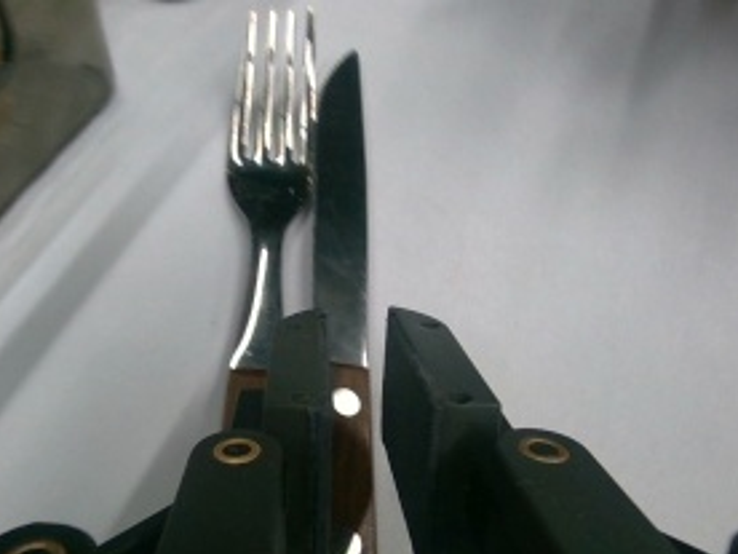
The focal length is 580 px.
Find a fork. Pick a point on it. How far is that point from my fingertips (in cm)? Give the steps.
Where the fingertips would meet: at (352, 359), depth ≈ 11.4 cm
Fork: at (276, 100), depth ≈ 17.2 cm
Forward = object depth - fingertip depth = 17.2 - 11.4 = 5.8 cm
Right of the fingertips ≈ -1.7 cm
Down from the fingertips ≈ -7.3 cm
Total distance = √(forward² + right² + down²) = √(5.8² + (-1.7)² + (-7.3)²) = 9.5 cm
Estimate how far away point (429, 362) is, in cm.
8.0
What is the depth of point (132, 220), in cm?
14.8
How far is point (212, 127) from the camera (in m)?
0.165
